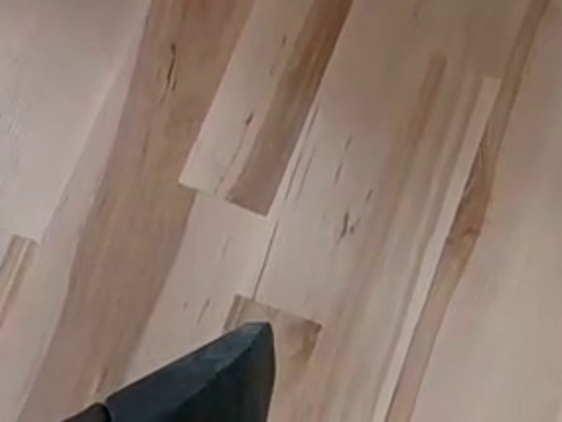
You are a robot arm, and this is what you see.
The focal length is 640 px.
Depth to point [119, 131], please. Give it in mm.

It's roughly 317 mm from the lens.

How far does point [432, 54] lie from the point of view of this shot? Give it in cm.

Somewhere near 32.8 cm.

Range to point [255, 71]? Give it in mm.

Close to 323 mm.

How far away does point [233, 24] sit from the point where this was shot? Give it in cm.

It's roughly 32.5 cm from the lens.

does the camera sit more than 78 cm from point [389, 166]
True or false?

false

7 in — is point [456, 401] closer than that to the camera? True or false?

false

